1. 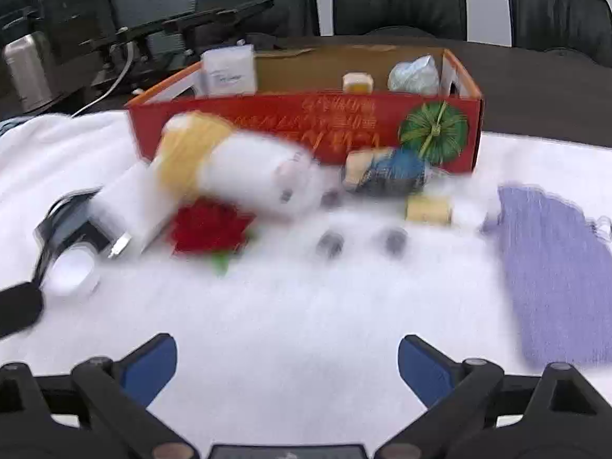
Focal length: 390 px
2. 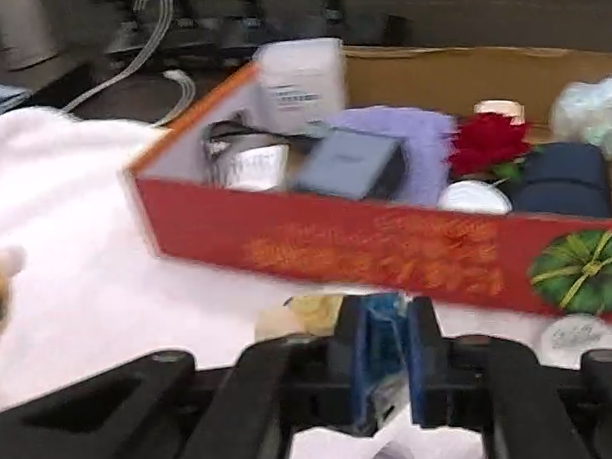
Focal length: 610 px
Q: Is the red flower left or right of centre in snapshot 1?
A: Left.
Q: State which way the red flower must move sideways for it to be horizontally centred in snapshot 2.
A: Left.
